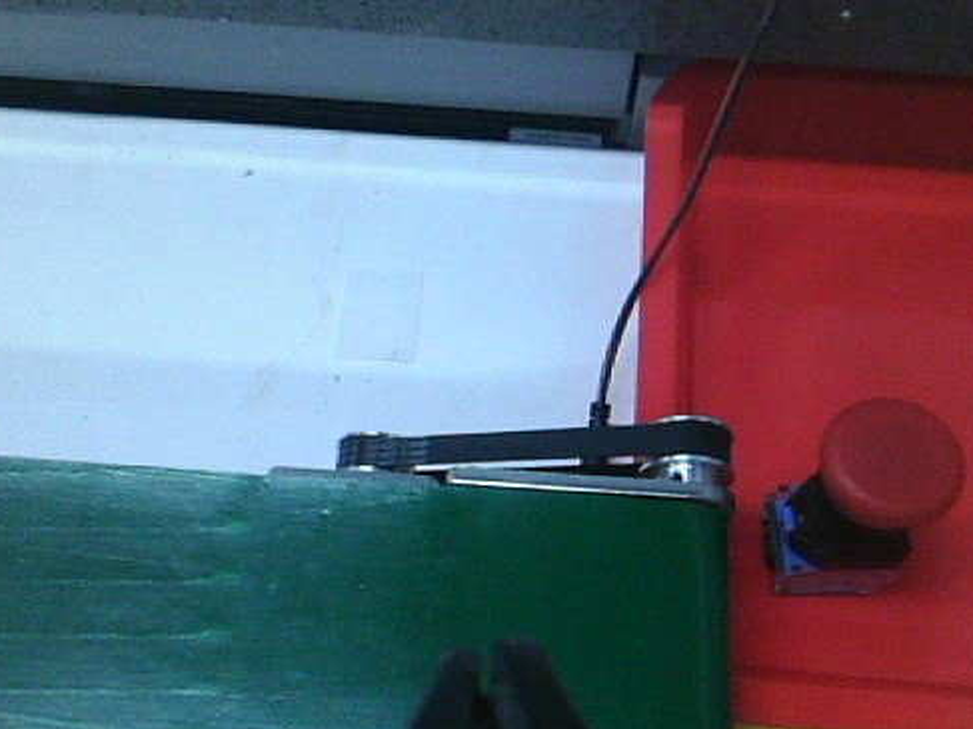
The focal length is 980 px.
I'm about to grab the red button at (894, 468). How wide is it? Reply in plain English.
Close to 1.4 inches.
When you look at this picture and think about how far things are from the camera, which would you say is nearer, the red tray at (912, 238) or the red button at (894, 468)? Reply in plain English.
That's the red button.
